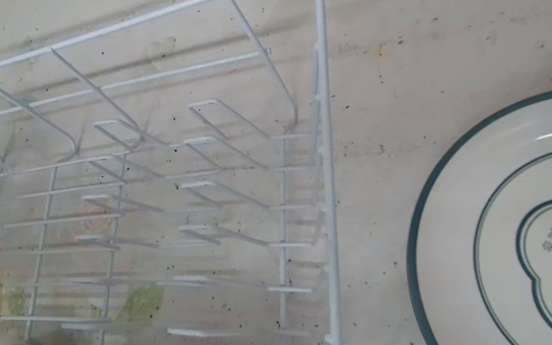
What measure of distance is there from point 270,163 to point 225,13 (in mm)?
148

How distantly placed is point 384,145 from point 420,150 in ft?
0.078

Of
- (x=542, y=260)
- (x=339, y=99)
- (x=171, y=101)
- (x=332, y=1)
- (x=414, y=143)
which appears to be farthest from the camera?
(x=171, y=101)

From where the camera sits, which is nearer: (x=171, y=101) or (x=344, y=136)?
(x=344, y=136)

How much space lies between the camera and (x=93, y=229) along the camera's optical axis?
398 mm

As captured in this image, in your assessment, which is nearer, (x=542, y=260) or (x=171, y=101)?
(x=542, y=260)

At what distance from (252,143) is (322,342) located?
14.5 cm

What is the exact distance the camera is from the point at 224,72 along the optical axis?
0.387 meters

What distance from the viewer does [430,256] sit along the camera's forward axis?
0.263 m

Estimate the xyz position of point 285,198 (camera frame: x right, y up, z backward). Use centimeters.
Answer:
(0.6, -1.8, -33.5)

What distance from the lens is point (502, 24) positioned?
0.309 metres

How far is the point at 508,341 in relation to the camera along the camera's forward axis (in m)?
0.249

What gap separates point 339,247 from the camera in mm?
311

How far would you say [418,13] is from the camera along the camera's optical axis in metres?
0.334

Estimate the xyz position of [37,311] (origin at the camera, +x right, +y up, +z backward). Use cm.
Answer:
(-21.7, -11.7, -39.7)

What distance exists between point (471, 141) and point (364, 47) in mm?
114

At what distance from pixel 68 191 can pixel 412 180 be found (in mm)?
311

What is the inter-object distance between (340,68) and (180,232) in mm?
175

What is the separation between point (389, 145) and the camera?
1.036 feet

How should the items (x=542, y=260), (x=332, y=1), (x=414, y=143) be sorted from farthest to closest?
1. (x=332, y=1)
2. (x=414, y=143)
3. (x=542, y=260)

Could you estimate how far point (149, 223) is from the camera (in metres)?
0.375

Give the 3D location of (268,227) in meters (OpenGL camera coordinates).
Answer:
(-0.007, -0.038, -0.334)

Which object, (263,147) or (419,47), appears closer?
(419,47)
